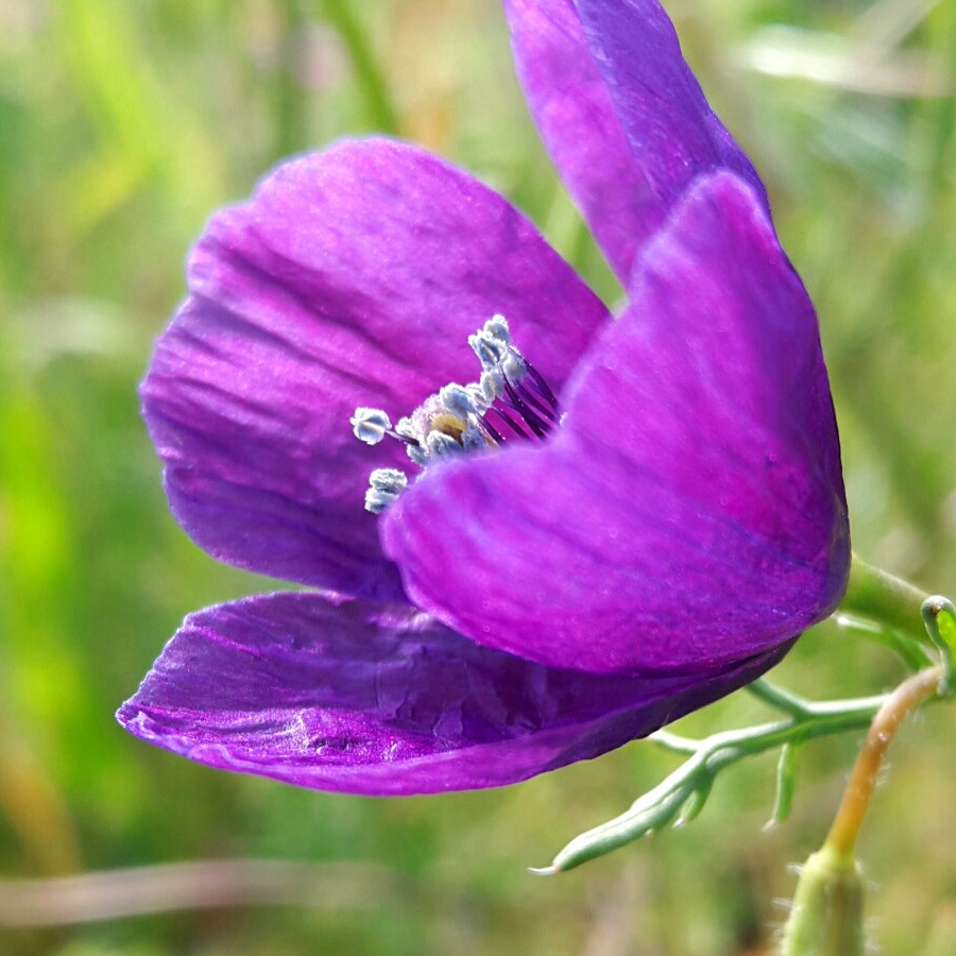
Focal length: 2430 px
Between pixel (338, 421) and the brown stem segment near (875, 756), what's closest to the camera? the brown stem segment near (875, 756)
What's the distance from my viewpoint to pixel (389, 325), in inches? 5.1 in
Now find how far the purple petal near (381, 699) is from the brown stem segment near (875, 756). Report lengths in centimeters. 2.4 cm
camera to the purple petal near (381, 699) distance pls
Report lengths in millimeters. 118 mm
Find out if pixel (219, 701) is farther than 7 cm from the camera yes
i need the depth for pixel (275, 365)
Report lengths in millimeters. 130 mm
